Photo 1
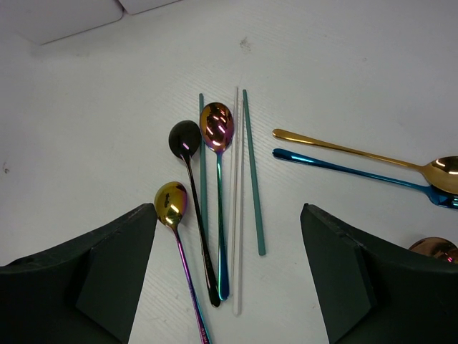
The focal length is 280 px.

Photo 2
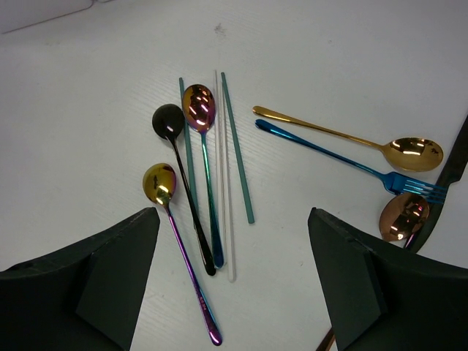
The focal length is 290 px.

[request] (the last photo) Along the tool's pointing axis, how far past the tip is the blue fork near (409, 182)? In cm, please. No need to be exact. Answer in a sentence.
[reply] The axial distance from the jaws to the blue fork near (409, 182) is 11 centimetres.
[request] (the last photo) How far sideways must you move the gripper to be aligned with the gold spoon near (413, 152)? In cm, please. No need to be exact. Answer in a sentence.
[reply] Lining my fingers up with the gold spoon near (413, 152) takes a sideways move of 19 centimetres to the right.
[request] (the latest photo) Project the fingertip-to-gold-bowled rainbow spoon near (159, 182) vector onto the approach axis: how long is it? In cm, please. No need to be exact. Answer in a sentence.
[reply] Along where the gripper points, the separation between its tips and the gold-bowled rainbow spoon near (159, 182) is 12 centimetres.
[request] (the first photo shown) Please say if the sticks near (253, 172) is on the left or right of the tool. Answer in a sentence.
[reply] The sticks near (253, 172) are positioned to the gripper's right.
